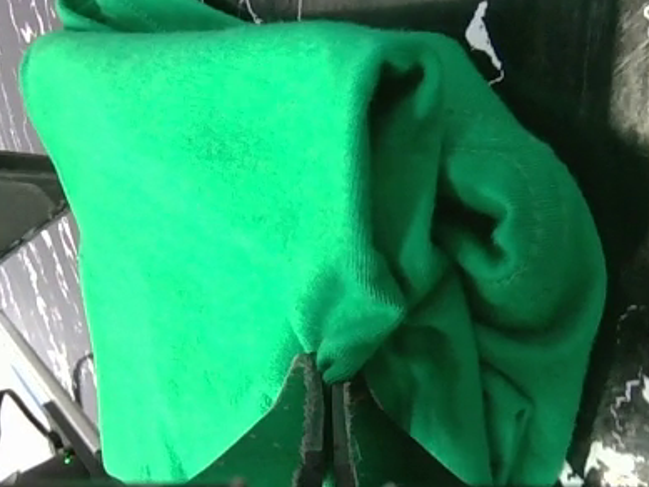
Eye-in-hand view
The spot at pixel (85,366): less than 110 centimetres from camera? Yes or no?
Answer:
yes
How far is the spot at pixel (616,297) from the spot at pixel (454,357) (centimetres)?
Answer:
It comes to 3.1 centimetres.
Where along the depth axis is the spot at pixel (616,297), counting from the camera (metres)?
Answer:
Its depth is about 0.113 metres.
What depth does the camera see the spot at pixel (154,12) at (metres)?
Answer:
It's roughly 0.200 metres from the lens.
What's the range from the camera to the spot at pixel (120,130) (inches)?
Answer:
The camera is 7.0 inches from the spot at pixel (120,130).
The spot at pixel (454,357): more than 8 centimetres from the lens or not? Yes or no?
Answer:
yes
